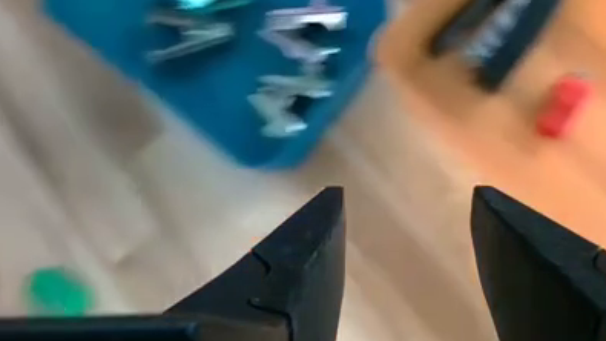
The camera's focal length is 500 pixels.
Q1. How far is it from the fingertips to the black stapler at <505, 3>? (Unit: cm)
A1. 23.2 cm.

